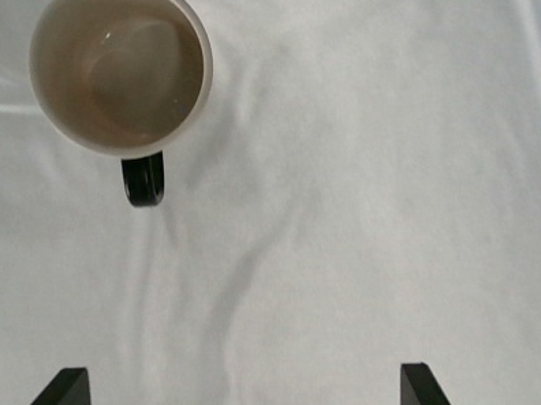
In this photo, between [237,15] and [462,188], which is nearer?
[237,15]

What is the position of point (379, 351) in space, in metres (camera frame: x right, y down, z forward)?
(0.080, 0.109, 0.390)

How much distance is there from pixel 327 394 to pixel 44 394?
0.291m

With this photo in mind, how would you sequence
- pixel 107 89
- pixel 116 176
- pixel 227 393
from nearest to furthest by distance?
pixel 107 89
pixel 116 176
pixel 227 393

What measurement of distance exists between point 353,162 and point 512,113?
12.2cm

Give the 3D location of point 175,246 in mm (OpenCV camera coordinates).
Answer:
(-66, 30, 370)

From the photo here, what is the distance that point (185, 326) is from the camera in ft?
1.239

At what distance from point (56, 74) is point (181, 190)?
0.112m

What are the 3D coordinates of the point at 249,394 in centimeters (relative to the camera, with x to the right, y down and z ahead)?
(-1.5, 13.9, 38.7)

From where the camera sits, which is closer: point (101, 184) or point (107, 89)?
point (107, 89)

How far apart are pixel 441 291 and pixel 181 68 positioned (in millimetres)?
242

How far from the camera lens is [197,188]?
0.366 metres

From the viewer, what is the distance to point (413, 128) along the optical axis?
369 mm

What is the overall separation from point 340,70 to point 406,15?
5.9 cm

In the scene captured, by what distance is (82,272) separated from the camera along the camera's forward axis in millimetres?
368

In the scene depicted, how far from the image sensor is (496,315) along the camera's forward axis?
1.286 ft

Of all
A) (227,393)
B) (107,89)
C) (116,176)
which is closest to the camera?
(107,89)

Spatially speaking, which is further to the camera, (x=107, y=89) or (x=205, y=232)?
(x=205, y=232)

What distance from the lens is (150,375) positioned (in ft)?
1.249

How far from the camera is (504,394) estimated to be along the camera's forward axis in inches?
15.76

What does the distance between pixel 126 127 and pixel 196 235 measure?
0.286 feet

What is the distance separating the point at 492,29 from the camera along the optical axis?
363mm

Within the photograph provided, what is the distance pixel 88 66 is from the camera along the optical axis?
33.0 centimetres
